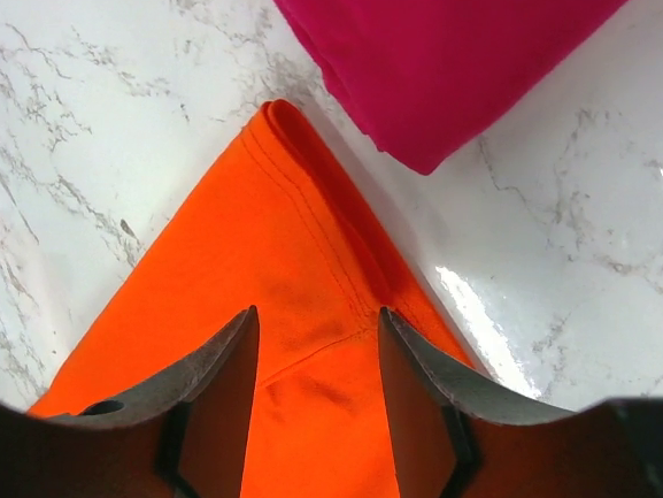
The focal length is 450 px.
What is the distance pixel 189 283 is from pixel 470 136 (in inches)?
6.25

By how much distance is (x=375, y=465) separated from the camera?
0.211 meters

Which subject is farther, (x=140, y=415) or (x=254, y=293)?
(x=254, y=293)

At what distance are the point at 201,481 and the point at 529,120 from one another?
0.138 meters

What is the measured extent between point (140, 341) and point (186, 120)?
0.135 metres

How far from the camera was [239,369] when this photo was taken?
0.371 feet

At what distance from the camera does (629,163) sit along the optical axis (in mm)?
136

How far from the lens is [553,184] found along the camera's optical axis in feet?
0.485

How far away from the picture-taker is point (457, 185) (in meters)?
0.164

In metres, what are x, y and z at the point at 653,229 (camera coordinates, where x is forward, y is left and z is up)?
(0.137, -0.097, 0.006)

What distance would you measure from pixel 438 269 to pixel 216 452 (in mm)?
113

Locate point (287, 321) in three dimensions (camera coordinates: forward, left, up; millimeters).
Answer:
(207, 20, -33)

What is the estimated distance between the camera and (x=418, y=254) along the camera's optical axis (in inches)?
7.05

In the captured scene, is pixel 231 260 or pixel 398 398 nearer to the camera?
pixel 398 398

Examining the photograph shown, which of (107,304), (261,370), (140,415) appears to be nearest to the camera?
(140,415)

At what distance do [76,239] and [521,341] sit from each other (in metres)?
0.292

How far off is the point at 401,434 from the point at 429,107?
0.305 ft

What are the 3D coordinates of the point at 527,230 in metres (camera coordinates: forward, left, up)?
(0.155, -0.068, 0.006)

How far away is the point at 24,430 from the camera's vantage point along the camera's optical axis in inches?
1.50

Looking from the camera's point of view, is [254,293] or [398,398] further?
[254,293]

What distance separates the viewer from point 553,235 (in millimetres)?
152

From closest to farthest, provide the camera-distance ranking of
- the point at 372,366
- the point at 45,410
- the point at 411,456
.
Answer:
the point at 411,456, the point at 372,366, the point at 45,410

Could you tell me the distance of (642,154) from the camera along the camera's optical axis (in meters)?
0.133
